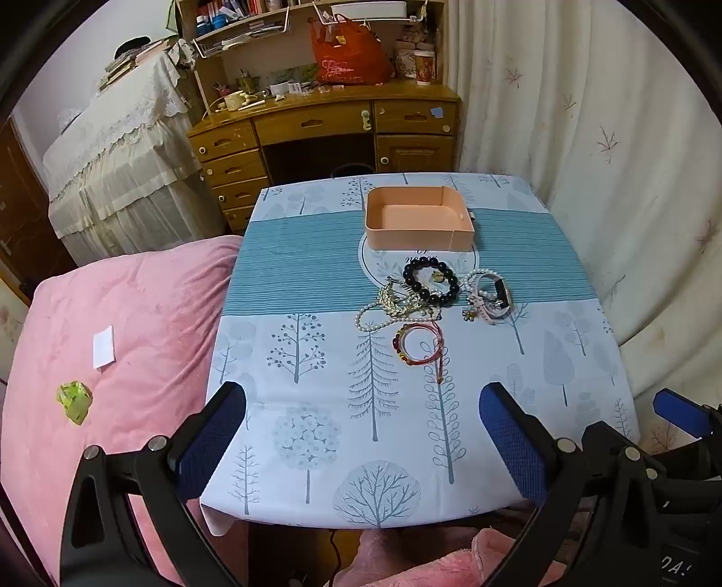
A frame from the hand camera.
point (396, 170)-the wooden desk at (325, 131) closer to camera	The wooden desk at (325, 131).
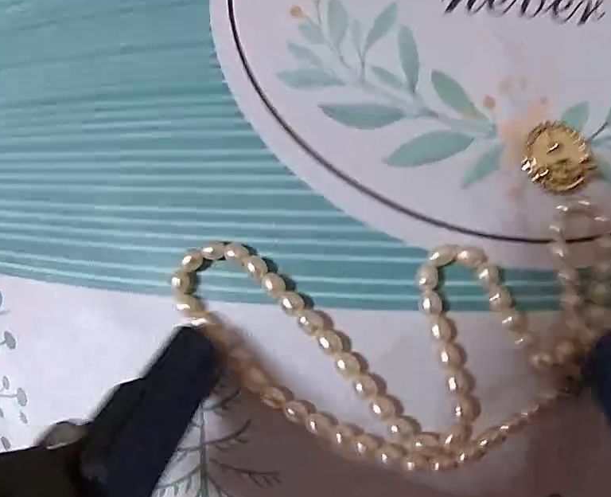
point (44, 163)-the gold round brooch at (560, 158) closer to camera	The gold round brooch at (560, 158).
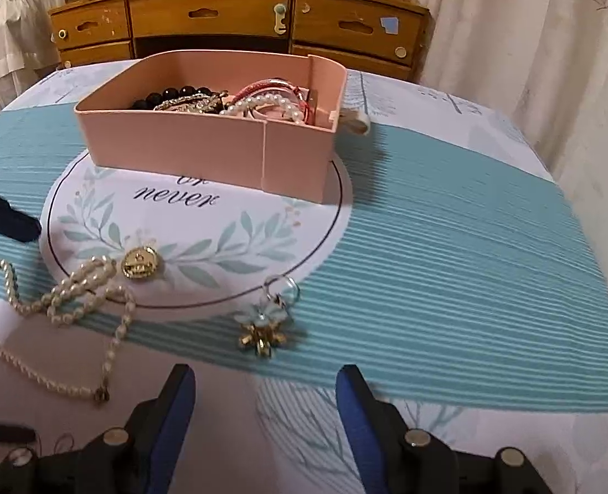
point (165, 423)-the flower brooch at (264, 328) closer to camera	Point (165, 423).
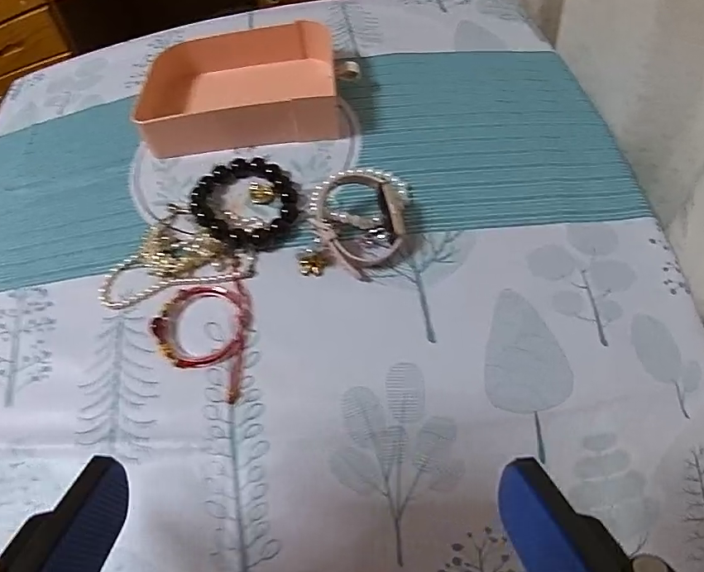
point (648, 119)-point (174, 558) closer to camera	Point (174, 558).
